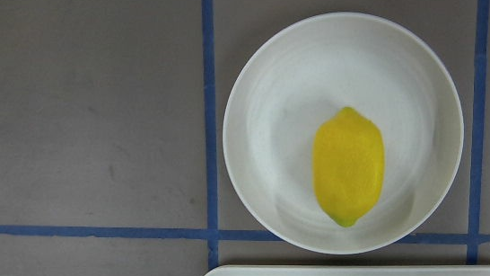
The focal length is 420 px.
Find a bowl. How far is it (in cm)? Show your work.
Location: (334, 61)
Endpoints: (342, 13), (342, 253)
Size in the image = 253 - 13 = 240 px
Actual size: about 20.4 cm
Distance from the camera = focal length * actual size / size in the image = 420 * 20.4 / 240 = 35.7 cm
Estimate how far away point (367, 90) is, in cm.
36.4
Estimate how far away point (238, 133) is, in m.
0.36
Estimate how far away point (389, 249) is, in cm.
38.7
